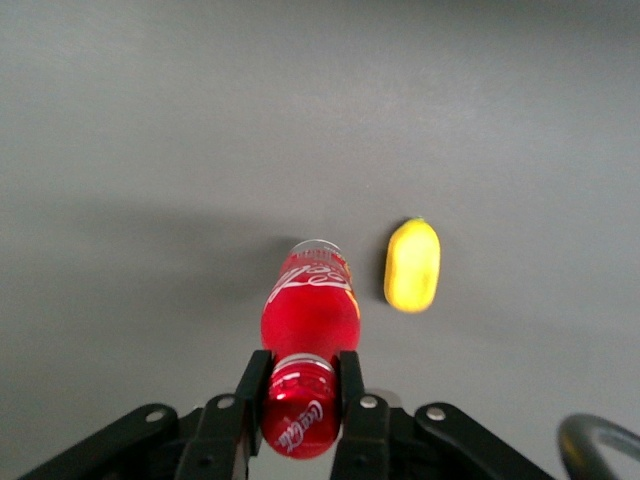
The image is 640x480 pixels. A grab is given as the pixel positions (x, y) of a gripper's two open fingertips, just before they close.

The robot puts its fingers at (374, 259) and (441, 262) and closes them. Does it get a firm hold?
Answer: Yes

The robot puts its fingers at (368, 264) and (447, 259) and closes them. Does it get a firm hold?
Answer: Yes

